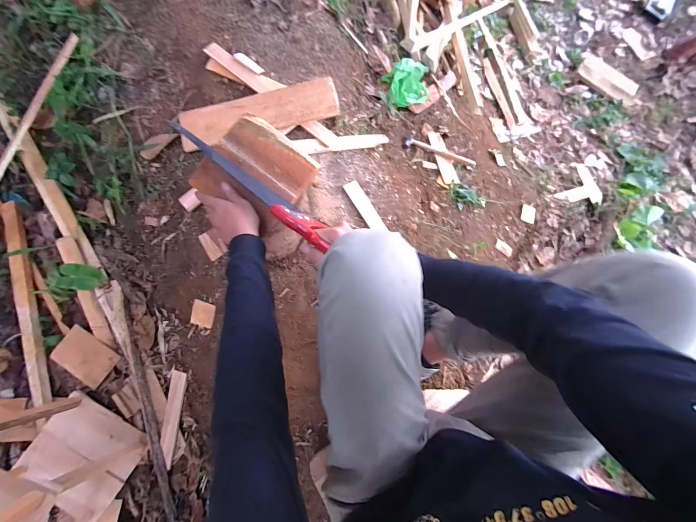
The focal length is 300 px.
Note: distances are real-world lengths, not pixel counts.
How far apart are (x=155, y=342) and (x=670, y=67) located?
2.584 m

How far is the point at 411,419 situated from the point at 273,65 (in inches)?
34.62

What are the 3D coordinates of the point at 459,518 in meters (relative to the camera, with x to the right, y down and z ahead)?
(0.098, 0.226, 0.262)

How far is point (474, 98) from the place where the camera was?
36.19 inches

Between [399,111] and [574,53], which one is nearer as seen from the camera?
[399,111]

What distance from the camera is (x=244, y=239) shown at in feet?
1.619

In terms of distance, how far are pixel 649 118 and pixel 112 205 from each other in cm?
226.1

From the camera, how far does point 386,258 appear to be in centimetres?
30.5

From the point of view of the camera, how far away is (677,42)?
156.3 centimetres

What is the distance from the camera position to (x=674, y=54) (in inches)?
60.85

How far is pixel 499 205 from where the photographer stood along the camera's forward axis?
1.028 metres

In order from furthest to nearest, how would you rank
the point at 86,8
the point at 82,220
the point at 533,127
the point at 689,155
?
the point at 689,155 → the point at 533,127 → the point at 82,220 → the point at 86,8

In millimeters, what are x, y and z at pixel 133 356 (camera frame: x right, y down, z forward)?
(-560, 250, 781)

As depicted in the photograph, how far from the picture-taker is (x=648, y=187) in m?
1.241

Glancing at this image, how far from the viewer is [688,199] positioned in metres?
1.359

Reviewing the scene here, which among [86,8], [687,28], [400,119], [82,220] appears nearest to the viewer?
[86,8]

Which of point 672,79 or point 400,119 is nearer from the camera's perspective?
point 400,119

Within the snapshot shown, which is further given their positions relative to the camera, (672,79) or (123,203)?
(672,79)

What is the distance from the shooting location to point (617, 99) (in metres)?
1.408

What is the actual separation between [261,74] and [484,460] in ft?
3.005

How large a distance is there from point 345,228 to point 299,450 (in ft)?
1.706

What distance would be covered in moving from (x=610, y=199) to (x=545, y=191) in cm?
23.3

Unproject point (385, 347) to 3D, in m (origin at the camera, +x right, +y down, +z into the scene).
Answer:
(0.039, 0.090, 0.312)
